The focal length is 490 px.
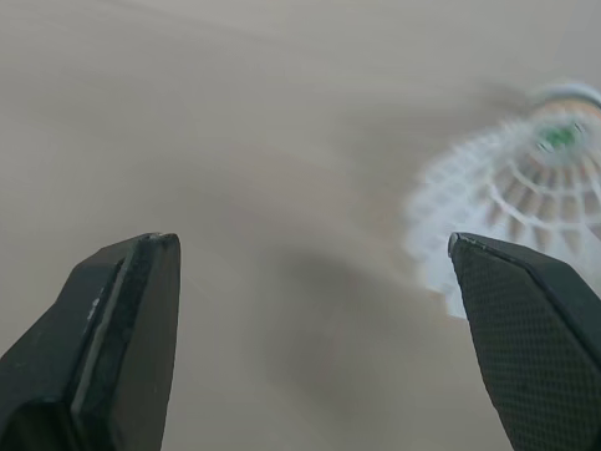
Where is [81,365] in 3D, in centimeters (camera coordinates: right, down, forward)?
(-2.6, 1.7, 5.7)

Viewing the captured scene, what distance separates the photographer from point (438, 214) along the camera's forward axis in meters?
0.147

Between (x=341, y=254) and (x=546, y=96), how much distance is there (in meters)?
0.098

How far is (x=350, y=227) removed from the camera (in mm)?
141

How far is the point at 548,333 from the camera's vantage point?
7.0cm

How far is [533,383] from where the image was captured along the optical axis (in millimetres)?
74

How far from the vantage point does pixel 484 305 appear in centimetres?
9.0

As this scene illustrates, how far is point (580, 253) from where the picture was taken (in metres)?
0.143

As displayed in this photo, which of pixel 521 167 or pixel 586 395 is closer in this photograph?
pixel 586 395

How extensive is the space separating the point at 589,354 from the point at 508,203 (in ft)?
0.310

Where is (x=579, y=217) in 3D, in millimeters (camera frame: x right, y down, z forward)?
(82, -3, 149)

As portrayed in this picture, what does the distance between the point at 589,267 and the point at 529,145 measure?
4.4 centimetres

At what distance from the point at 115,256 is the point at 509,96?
0.149m

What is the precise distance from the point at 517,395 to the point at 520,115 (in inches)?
4.60

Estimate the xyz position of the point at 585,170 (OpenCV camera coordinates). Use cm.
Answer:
(8.9, -1.8, 15.8)

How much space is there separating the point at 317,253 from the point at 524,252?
5.8 cm

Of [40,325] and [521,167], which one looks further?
[521,167]

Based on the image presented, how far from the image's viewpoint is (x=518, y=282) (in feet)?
0.254

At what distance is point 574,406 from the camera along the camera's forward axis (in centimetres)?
6.6

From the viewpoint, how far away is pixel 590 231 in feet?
0.483
